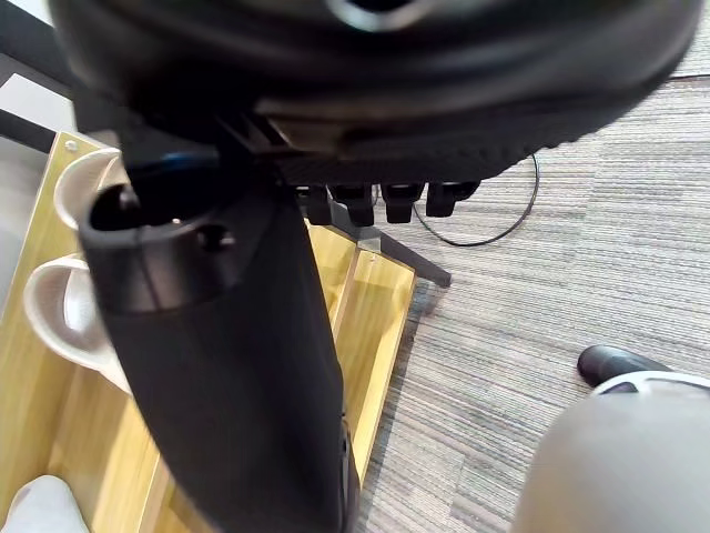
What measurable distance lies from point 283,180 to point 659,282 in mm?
598

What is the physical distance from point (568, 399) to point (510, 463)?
0.448 ft

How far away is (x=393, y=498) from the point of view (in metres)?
0.612

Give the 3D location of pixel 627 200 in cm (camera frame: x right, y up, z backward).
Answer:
(40.7, 11.2, -50.6)

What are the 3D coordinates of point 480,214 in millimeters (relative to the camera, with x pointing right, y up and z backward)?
(224, 111, -627)

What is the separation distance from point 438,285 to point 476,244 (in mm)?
104

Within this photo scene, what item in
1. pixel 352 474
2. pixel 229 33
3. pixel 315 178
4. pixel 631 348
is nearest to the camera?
pixel 229 33

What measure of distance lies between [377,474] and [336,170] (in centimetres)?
70.5

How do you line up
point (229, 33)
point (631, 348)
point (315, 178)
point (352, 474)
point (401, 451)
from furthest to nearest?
point (401, 451) → point (631, 348) → point (352, 474) → point (315, 178) → point (229, 33)

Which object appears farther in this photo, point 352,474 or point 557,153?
point 557,153

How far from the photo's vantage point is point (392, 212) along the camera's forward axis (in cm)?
12.0

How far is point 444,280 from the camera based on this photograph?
61.4 cm

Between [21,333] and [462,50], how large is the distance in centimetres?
47.2

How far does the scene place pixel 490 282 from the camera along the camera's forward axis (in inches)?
23.31

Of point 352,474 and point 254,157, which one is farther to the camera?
point 352,474

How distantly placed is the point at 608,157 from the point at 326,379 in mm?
653

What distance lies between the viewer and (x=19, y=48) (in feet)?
0.451

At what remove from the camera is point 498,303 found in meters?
0.578

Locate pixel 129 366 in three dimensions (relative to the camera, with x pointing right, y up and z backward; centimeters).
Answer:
(-3.0, -1.2, -4.2)

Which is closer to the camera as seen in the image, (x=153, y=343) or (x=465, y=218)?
(x=153, y=343)

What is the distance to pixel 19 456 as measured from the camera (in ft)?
1.137

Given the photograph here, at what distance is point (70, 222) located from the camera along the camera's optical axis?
257 mm

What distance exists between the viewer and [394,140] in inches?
2.02
